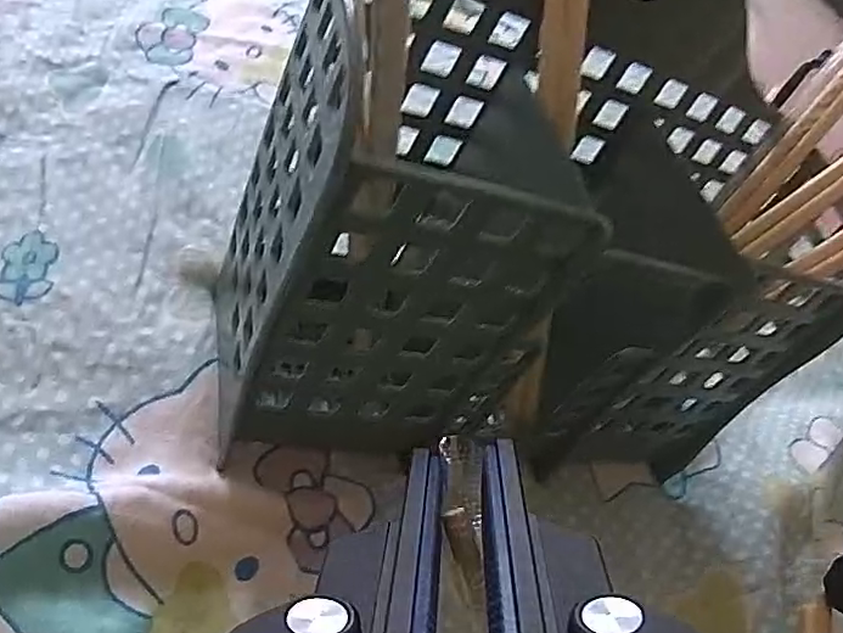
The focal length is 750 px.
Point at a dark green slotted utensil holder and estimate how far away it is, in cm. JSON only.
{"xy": [386, 293], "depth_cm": 16.3}
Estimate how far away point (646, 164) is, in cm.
21.8
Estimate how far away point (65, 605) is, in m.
0.148
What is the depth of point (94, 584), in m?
0.155
